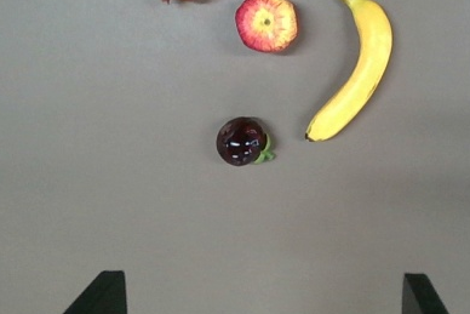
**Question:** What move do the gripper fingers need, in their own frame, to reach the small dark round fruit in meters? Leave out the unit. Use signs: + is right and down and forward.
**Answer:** (-0.051, -0.005, +0.403)

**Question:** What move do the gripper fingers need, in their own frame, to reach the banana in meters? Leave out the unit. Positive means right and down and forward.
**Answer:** (+0.101, -0.144, +0.398)

